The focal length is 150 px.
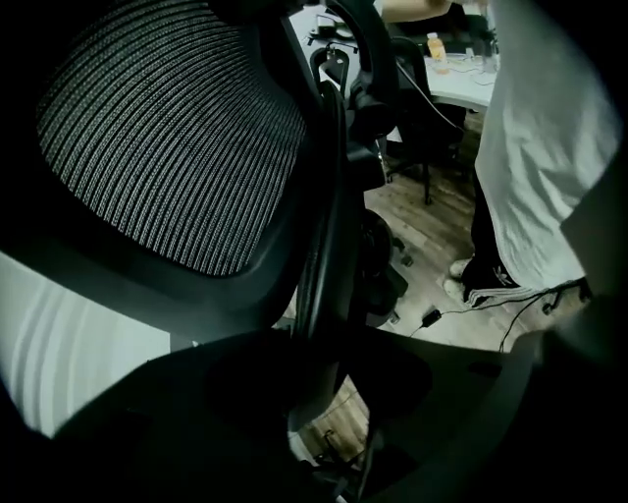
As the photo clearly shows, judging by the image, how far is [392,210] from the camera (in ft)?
3.352

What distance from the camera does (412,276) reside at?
820 millimetres

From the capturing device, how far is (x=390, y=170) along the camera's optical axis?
3.393 feet

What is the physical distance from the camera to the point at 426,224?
0.837 meters

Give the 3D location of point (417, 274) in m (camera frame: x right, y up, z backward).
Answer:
(0.630, -0.147, -0.803)

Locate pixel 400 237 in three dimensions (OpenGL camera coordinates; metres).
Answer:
(0.586, 0.093, -0.933)

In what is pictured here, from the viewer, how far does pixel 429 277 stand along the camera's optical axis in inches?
29.70

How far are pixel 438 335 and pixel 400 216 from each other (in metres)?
0.803

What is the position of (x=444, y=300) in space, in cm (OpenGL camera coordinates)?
(73.4, -28.2, -66.6)

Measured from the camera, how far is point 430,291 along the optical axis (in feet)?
2.397

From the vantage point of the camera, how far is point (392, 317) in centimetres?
81.2

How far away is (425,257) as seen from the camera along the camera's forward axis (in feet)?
2.615

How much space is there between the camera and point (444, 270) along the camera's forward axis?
27.88 inches
